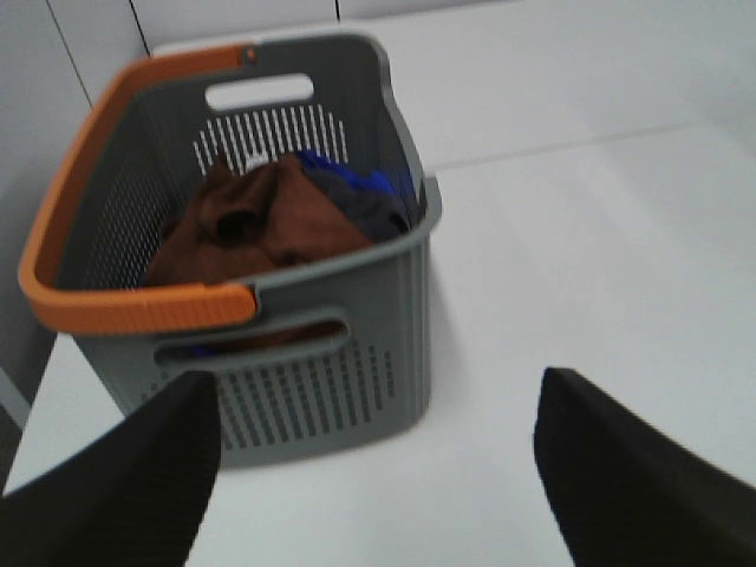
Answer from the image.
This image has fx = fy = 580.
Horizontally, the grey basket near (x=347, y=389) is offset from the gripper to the left.
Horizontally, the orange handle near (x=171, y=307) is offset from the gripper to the left.
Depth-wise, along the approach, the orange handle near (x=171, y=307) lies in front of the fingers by 19.6cm.
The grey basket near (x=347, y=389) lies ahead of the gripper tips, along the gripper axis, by 25.0cm.
